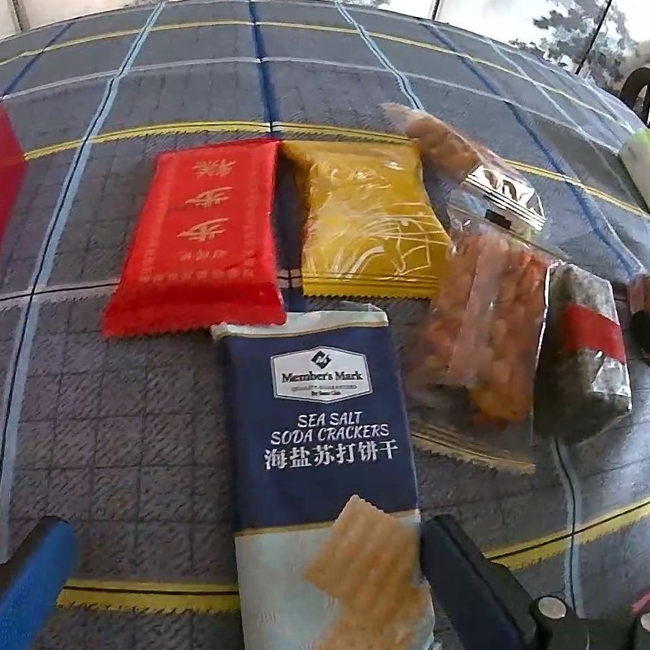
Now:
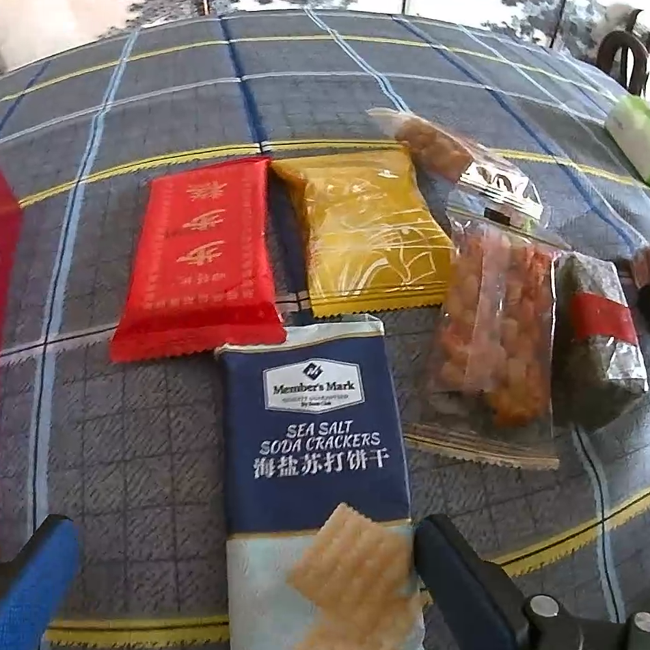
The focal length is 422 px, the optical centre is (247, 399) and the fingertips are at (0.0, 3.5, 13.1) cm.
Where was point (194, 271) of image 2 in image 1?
[195, 246]
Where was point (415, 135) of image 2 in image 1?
[426, 133]
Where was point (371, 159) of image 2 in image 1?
[379, 150]
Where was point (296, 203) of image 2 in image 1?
[299, 184]
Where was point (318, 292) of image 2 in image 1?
[310, 272]
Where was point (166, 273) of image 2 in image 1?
[166, 246]
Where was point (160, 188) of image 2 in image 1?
[167, 162]
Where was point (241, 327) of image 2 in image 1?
[240, 307]
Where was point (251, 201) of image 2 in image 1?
[258, 182]
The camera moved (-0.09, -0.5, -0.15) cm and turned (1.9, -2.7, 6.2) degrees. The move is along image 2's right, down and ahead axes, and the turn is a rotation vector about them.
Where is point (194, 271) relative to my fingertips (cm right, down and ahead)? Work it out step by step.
Same point in image 1: (195, 246)
Lens distortion: too large to triangulate
Depth: about 15.1 cm
Right of the camera: about -2.0 cm
Down from the camera: about -4.8 cm
Offset = (right, down, depth) - fingertips = (-2.0, -4.8, 15.1) - (0.0, 3.5, 13.1) = (-2.0, -8.3, 2.0) cm
If I closed now, would that point be between the fingertips? no
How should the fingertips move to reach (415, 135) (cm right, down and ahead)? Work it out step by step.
Same point in image 1: (426, 133)
Lens distortion: too large to triangulate
Depth: about 17.0 cm
Right of the camera: about 8.5 cm
Down from the camera: about -13.3 cm
Offset = (right, down, depth) - fingertips = (8.5, -13.3, 17.0) - (0.0, 3.5, 13.1) = (8.5, -16.8, 3.9) cm
If I closed now, would that point be between the fingertips? no
